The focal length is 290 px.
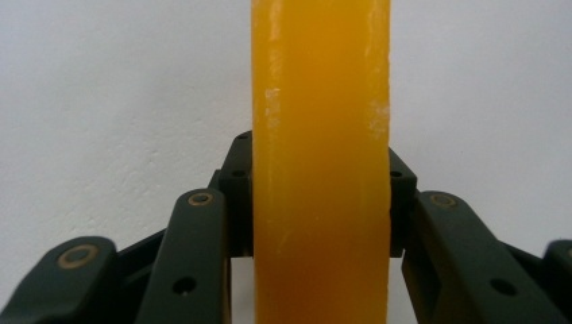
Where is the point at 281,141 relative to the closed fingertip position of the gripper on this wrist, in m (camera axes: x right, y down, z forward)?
(-0.006, 0.000, -0.037)

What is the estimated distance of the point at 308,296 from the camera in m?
0.073

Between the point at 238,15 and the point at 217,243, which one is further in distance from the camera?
the point at 238,15

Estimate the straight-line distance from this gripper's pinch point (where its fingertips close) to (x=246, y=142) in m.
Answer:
0.022

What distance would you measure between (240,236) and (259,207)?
0.016 m

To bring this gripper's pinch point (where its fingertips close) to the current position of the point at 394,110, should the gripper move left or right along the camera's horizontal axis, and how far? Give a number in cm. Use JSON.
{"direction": "right", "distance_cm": 4.4}

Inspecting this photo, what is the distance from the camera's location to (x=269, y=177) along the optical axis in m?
0.072

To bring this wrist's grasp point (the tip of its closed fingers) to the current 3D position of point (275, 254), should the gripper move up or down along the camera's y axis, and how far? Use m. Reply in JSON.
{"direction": "down", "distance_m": 0.028}

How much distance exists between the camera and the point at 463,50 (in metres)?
0.130

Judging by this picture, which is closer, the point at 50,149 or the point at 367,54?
the point at 367,54

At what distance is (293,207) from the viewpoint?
7.1 cm

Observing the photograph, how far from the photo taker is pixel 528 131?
0.431ft

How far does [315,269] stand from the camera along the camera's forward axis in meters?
0.072

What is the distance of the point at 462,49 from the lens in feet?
0.426

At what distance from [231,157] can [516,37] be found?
0.136 m

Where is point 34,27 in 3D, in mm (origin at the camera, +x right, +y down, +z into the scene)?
(-110, -59, 127)

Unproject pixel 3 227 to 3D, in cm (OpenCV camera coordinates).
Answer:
(-12.5, 2.9, 12.9)

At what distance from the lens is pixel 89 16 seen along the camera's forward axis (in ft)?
0.417

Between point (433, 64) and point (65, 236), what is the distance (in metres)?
0.181

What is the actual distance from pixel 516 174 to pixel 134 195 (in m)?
0.172

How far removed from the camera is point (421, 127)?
5.15 inches

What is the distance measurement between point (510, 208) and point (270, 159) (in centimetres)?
12.4

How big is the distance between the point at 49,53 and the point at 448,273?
168mm

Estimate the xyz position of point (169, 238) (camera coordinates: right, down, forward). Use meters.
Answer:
(-0.025, 0.016, 0.062)

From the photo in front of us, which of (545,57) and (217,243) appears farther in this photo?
(545,57)
